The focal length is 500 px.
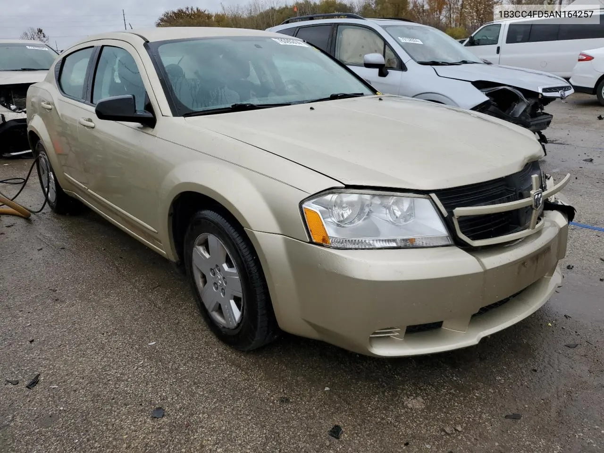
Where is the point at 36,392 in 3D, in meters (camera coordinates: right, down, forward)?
(-1.28, 0.80, 2.43)

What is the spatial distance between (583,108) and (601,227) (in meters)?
8.21

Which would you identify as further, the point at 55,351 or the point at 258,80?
the point at 258,80

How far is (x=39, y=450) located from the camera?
2.09 m

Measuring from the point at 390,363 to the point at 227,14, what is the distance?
144 ft

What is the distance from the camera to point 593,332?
2766 millimetres

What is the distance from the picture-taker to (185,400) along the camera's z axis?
234cm

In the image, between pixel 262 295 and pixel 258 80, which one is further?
pixel 258 80

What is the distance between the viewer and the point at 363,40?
673cm

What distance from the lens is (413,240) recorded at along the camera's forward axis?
2043 mm

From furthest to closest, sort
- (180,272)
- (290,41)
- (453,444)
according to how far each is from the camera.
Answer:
(290,41) → (180,272) → (453,444)

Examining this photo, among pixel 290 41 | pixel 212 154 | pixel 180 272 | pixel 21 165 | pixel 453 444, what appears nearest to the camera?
pixel 453 444

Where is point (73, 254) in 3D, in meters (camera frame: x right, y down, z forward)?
(-1.85, 0.22, 4.08)

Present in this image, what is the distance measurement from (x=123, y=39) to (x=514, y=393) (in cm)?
325

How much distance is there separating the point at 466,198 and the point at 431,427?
981 millimetres

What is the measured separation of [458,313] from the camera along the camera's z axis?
2074 millimetres

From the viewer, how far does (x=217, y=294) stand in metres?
2.66

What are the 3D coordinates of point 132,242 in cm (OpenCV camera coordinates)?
(-145, 13, 430)

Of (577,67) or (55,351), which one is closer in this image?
(55,351)

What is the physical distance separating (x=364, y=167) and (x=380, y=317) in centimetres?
63

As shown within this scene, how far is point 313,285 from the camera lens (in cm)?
209

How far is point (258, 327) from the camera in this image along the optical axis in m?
2.42

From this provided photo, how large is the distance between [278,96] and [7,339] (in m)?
2.16
